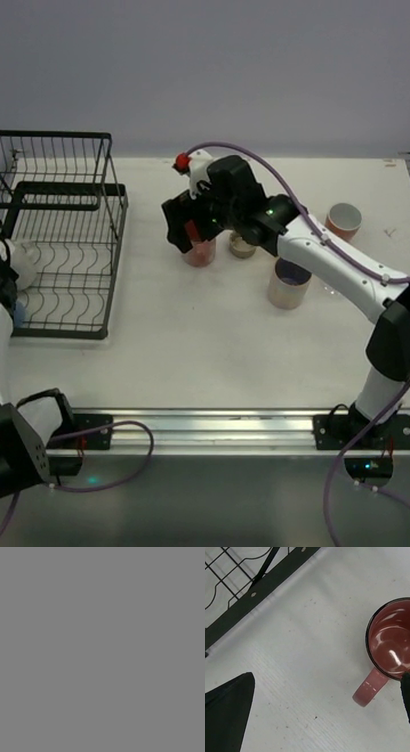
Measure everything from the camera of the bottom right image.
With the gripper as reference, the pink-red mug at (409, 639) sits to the right.
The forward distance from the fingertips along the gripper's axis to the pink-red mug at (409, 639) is 15.0 cm.
